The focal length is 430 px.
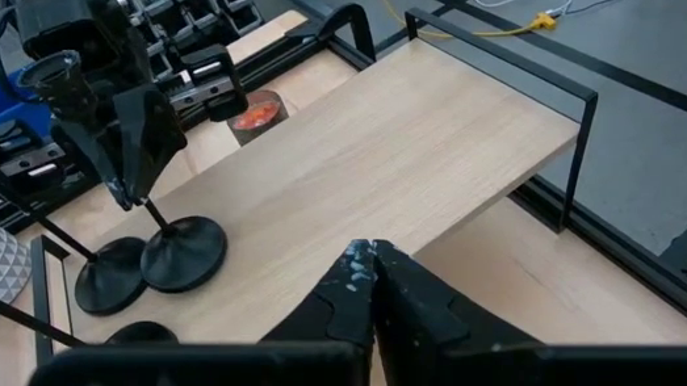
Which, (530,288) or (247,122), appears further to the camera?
(247,122)

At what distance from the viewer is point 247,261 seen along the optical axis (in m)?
0.322

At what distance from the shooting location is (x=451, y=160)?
0.333 metres

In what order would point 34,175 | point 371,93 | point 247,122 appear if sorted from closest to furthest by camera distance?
point 34,175, point 371,93, point 247,122

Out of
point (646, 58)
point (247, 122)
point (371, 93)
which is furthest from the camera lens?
point (646, 58)

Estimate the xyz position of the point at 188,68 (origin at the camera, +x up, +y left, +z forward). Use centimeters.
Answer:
(8.7, 10.9, 29.3)

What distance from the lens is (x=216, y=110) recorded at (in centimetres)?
32.8

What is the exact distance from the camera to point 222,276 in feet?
1.047

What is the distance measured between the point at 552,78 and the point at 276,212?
9.06 inches

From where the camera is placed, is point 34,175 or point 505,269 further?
point 505,269

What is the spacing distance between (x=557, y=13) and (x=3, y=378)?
7.618 feet

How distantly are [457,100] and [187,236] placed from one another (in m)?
0.254

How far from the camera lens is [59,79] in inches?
9.14

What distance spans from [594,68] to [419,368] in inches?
79.13

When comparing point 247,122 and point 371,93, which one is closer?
point 371,93

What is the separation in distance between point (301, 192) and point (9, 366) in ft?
1.447

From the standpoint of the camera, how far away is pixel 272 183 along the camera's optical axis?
366 mm

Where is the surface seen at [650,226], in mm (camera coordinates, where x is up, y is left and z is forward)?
(-97, -898, 1279)

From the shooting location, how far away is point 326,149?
0.375 m

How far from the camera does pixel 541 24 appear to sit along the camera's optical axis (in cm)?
198.0

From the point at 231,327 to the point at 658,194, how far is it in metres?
1.475

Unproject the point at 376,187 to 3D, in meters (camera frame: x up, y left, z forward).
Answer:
(0.005, -0.025, 0.336)

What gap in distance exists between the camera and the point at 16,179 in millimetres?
279
